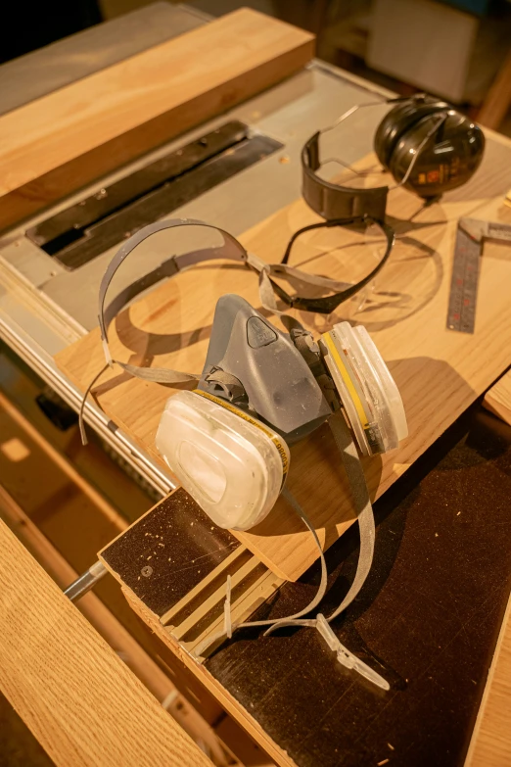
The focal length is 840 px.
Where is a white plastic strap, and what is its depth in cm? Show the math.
Location: (359, 574)
Opposite edges: (310, 627), (342, 413)
Size in the image = sqrt((342 - 310)^2 + (627 - 413)^2) = 216 px
Real size: about 15.4 cm
Depth = focal length * real size / size in the image = 840 * 15.4 / 216 = 59.9 cm
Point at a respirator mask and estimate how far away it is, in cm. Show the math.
Location: (268, 407)
Opposite edges: (182, 219), (386, 686)
Size in the image = sqrt((386 - 182)^2 + (686 - 219)^2) = 510 px
Real size: about 35.6 cm
Depth = focal length * real size / size in the image = 840 * 35.6 / 510 = 58.6 cm
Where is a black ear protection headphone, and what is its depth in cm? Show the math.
Location: (403, 153)
Opposite edges: (303, 196), (478, 127)
Size in the image = sqrt((478 - 303)^2 + (196 - 127)^2) = 188 px
Real size: about 16.6 cm
Depth = focal length * real size / size in the image = 840 * 16.6 / 188 = 74.2 cm
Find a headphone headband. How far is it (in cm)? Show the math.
Location: (337, 193)
Opposite edges: (301, 167), (382, 219)
Size in the image = sqrt((382 - 301)^2 + (219 - 167)^2) = 96 px
Real size: about 8.7 cm
Depth = focal length * real size / size in the image = 840 * 8.7 / 96 = 76.1 cm
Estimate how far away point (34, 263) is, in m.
0.808
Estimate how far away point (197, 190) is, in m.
0.876
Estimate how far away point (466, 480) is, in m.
0.639
